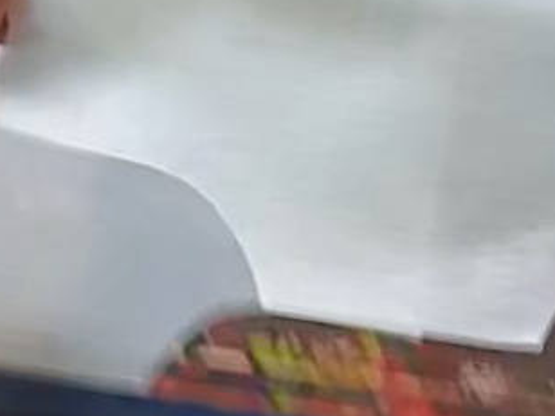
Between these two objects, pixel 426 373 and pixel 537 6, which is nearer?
pixel 537 6

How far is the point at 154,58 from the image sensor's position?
1.178 feet

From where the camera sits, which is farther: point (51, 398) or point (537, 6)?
point (51, 398)

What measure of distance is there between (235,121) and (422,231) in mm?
73

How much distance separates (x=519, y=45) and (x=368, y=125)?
0.057 m

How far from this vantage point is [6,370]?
47.0cm

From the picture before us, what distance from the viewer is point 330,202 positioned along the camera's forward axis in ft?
1.142

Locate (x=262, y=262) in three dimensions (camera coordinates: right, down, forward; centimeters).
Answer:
(-0.5, 1.8, 34.4)

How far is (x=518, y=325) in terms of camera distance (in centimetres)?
33.0

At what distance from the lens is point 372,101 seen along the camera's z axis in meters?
0.352

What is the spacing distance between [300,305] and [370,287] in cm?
2.3

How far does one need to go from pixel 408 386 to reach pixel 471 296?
13.0cm

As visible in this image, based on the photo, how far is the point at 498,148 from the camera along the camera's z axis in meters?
0.342

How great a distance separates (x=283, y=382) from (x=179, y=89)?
0.156m

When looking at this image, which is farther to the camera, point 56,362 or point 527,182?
point 56,362

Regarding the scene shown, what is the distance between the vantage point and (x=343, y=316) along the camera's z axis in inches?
13.33

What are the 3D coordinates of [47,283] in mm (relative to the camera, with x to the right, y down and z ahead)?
(-99, 33, 465)

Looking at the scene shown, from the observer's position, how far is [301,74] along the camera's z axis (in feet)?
1.164

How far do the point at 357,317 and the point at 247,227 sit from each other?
0.047 m

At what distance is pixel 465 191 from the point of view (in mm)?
342

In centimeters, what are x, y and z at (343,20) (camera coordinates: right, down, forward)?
(2.2, -6.4, 35.5)
